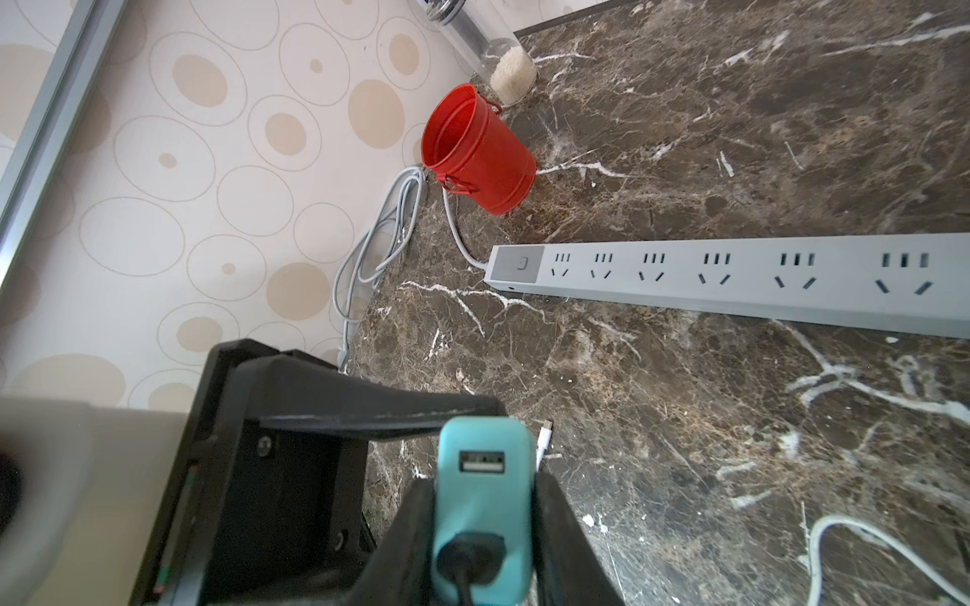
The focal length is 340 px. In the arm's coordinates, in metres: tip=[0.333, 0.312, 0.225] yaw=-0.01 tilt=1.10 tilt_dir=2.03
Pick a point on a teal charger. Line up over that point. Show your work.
Teal charger: pixel (483, 446)
Where the gripper would land: (485, 494)
Offset right in the picture ≈ 0.006 m
Offset up in the picture ≈ 0.011 m
Picture right, in the arm's axes = (cos(yaw), sin(yaw)) = (cos(-0.01), sin(-0.01)) = (1.000, -0.010)
Picture up, in the arm's axes = (-sin(yaw), cos(yaw)) = (0.010, 1.000)
Move = offset right × picture right + offset up × picture up = 0.006 × (1.000, -0.010) + 0.011 × (0.010, 1.000) = (0.006, 0.011) m
Goal = tip + move = (0.333, 0.312) + (0.006, 0.011) = (0.339, 0.323) m
Distance to move = √(0.006² + 0.011²) = 0.013 m
Lined up to begin with (within 0.02 m)? 0.013 < 0.02, so yes
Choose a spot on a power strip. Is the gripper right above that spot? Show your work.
Power strip: pixel (734, 283)
Where the gripper would land: (485, 494)
Offset right in the picture ≈ 0.063 m
Offset up in the picture ≈ 0.115 m
Picture right, in the arm's axes = (cos(yaw), sin(yaw)) = (cos(-0.01), sin(-0.01)) = (1.000, -0.010)
Picture up, in the arm's axes = (-sin(yaw), cos(yaw)) = (0.010, 1.000)
Move = offset right × picture right + offset up × picture up = 0.063 × (1.000, -0.010) + 0.115 × (0.010, 1.000) = (0.064, 0.114) m
Goal = tip + move = (0.333, 0.312) + (0.064, 0.114) = (0.397, 0.426) m
Distance to move = √(0.064² + 0.114²) = 0.131 m
Lined up (within 0.02 m)? 0.131 ≥ 0.02, so no
